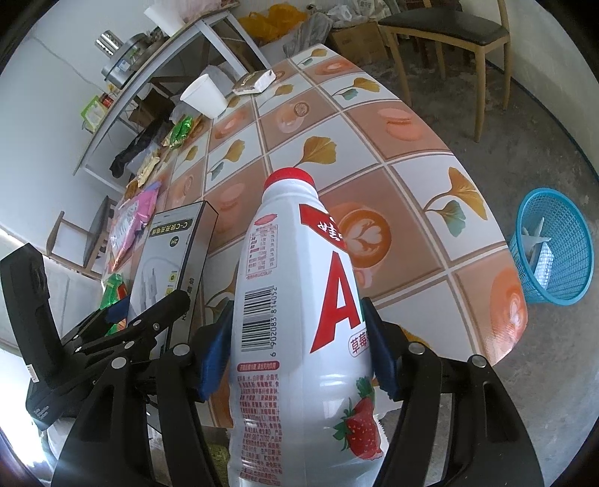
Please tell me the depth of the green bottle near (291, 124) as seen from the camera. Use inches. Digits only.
not found
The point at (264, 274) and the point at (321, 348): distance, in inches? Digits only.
1.5
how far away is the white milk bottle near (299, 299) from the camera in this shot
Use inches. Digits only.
3.4
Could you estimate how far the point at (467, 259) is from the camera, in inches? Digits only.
4.5
